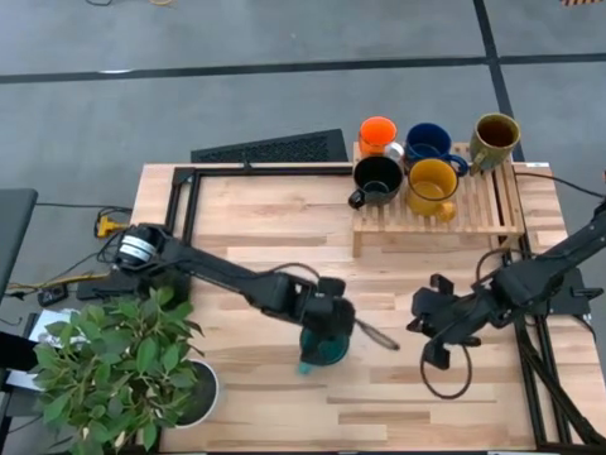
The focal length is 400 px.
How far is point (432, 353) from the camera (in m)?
0.71
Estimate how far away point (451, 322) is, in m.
0.64
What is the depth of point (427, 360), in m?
0.71
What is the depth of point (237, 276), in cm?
68.2
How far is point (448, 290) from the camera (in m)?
0.80
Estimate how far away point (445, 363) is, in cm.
71.3
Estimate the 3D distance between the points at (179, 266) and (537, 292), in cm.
56.8
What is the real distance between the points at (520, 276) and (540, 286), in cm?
3.3
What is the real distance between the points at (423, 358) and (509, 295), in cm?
18.8
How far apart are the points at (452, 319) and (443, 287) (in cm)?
16.3
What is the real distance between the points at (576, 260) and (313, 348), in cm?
50.2
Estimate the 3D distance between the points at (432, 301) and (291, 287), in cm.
25.5
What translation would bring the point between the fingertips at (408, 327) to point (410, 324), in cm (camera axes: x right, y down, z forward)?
0.3, -1.1, -1.2
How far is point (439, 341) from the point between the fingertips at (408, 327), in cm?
10.4
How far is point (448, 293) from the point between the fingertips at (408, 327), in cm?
11.2
